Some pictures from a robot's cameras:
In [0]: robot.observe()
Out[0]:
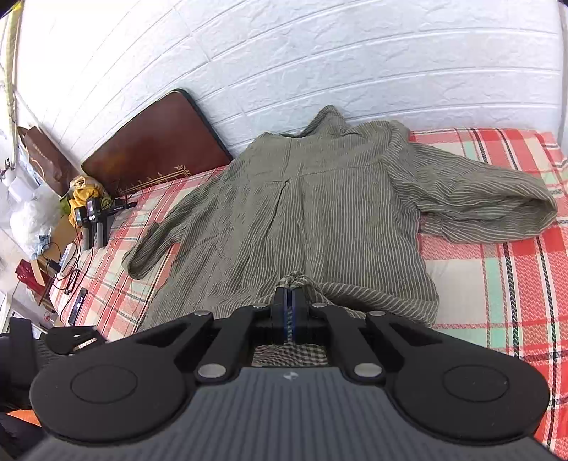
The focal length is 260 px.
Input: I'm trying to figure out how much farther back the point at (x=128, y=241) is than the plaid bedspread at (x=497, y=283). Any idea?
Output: 44.6 cm
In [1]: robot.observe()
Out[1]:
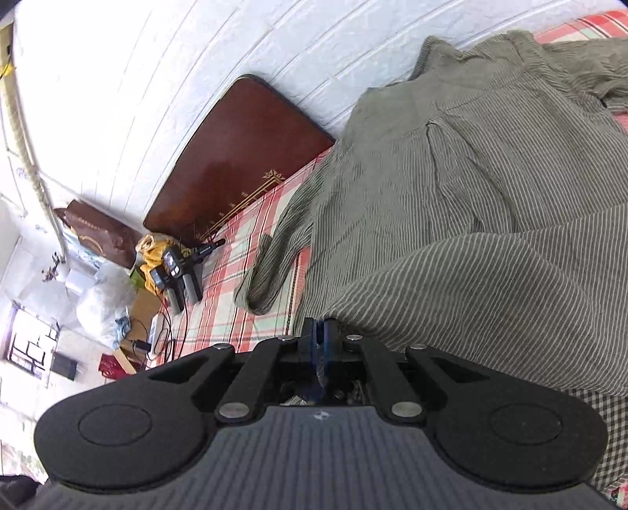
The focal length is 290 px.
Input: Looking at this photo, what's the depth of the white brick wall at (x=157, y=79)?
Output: 48.3 cm
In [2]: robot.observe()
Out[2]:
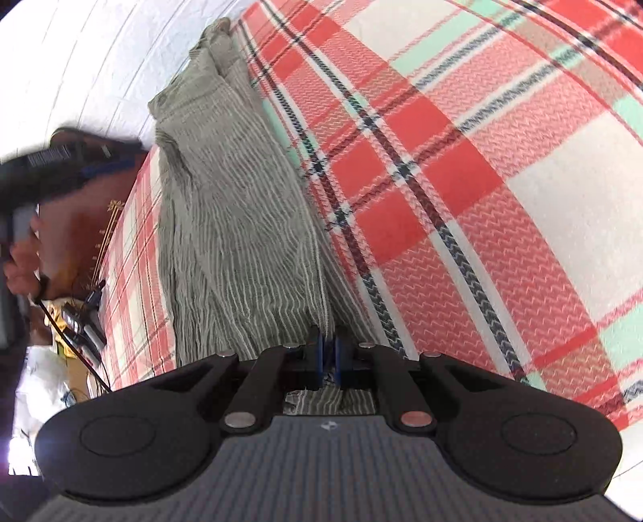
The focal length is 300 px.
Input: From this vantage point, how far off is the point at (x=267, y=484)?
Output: 4.2 cm
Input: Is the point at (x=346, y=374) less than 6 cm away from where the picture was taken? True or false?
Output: false
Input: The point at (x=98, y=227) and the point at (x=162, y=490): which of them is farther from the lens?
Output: the point at (x=98, y=227)
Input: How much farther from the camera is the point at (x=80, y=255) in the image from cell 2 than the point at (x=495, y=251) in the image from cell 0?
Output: 45.9 cm
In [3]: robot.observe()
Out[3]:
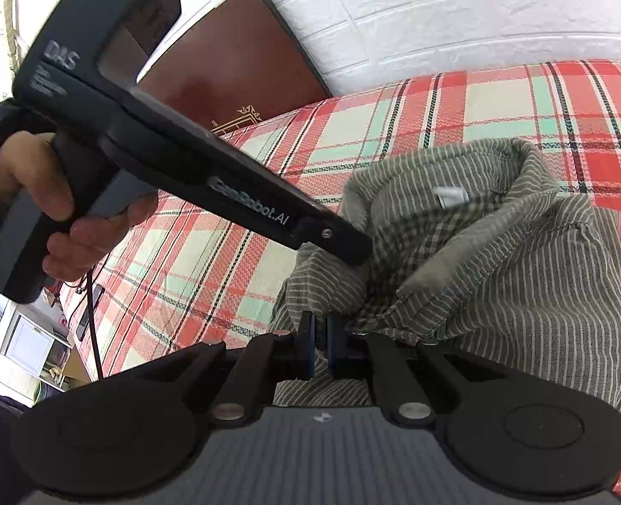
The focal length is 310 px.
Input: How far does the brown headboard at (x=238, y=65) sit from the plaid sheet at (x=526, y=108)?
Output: 46.8 cm
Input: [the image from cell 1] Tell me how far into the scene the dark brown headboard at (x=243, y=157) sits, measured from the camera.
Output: 63.3 cm
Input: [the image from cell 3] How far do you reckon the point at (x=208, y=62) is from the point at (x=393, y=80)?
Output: 34.7 cm
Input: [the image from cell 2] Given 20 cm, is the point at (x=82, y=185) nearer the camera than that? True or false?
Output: false
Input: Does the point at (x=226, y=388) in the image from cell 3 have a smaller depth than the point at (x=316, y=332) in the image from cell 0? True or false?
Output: true
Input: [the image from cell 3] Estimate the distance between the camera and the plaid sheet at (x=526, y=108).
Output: 22.6 cm
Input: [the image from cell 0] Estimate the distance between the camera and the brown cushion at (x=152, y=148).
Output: 68.6 cm
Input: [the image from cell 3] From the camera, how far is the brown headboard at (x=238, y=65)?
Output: 48.7 cm
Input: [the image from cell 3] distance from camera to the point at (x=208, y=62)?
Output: 50.2 cm
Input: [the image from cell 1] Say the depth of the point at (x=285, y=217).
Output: 50.5 cm
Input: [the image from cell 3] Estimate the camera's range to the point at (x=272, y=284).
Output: 30.7 cm
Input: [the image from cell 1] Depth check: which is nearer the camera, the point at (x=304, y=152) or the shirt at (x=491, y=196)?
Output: the shirt at (x=491, y=196)
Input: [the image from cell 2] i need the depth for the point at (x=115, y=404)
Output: 5.3 cm
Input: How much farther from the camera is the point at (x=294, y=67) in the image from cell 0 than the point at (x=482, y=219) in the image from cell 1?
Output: 18.1 cm
